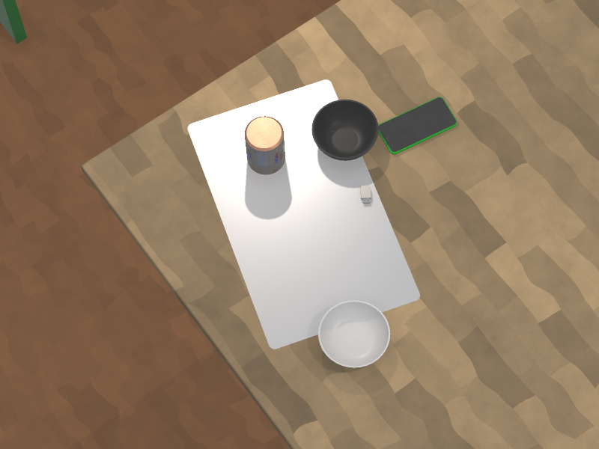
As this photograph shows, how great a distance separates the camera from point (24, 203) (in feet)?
14.569

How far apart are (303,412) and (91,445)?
1052mm

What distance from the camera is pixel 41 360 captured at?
427.1 cm

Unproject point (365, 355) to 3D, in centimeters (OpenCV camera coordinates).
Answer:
(12.0, 24.0, 330.4)

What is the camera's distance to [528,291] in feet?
11.007

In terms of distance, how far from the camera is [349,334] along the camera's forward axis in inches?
130.82

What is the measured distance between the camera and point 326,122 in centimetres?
348.8

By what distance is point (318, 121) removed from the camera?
3.472 metres

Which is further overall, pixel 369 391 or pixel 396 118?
pixel 396 118

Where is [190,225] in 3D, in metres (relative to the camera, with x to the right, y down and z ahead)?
(-0.208, 0.002, 3.425)

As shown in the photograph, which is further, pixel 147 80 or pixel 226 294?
pixel 147 80

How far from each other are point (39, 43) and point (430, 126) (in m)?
1.489

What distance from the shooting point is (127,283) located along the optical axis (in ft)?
14.259

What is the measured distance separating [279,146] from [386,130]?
236 millimetres

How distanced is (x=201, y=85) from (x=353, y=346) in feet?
4.662

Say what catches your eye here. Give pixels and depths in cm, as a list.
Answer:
- can (265, 145): 336.8 cm
- phone (417, 125): 349.3 cm

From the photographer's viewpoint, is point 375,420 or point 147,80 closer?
point 375,420

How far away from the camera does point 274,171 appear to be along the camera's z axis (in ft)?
11.342
